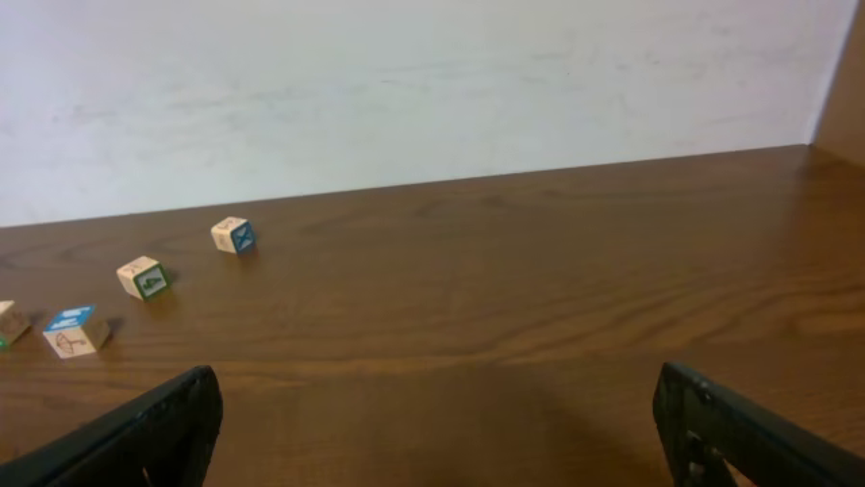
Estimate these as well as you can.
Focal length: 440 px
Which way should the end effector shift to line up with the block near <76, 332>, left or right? Left
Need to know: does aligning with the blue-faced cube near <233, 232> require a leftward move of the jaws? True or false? True
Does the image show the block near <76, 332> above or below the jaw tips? Above
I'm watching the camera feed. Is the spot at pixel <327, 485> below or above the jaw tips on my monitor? Below
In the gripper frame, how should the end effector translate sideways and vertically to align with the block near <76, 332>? Left 30 centimetres, down 15 centimetres
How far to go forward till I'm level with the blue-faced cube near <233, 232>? Approximately 37 centimetres
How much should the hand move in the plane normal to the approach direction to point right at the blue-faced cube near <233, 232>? Left 22 centimetres, down 12 centimetres
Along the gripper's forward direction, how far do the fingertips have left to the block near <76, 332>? Approximately 22 centimetres
